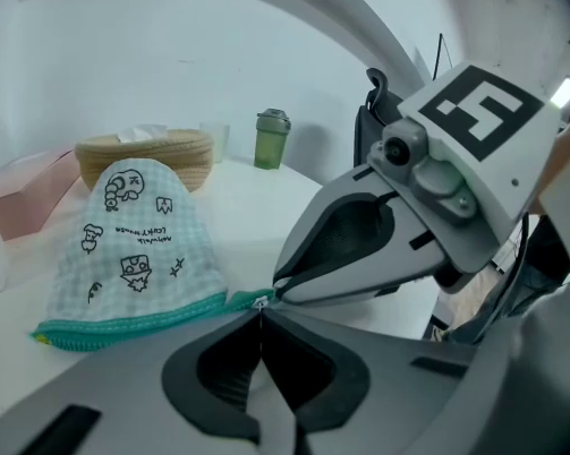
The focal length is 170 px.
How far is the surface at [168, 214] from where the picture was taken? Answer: 14 cm
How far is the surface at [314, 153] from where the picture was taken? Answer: 81 cm
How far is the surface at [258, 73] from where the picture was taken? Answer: 45 cm
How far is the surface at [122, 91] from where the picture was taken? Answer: 26 cm
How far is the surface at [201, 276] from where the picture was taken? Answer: 12 cm
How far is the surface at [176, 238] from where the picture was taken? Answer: 14 cm
